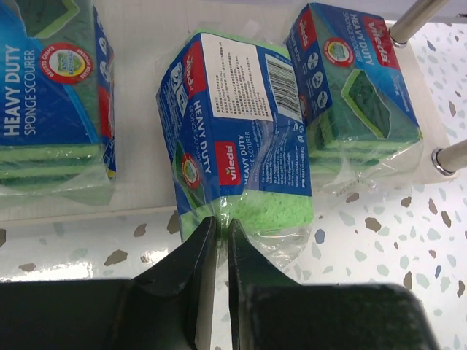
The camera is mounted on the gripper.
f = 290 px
On a mirror-reversed display of this view, which side of the sponge pack at pixel (57,151) would the Vileda sponge-scourer pack at pixel (228,96) show up on, right or left?
left
Which direction would be a mistaken instruction for sliding from the Vileda sponge-scourer pack at pixel (228,96) over to the sponge pack at pixel (57,151) in this image, left or right?
right
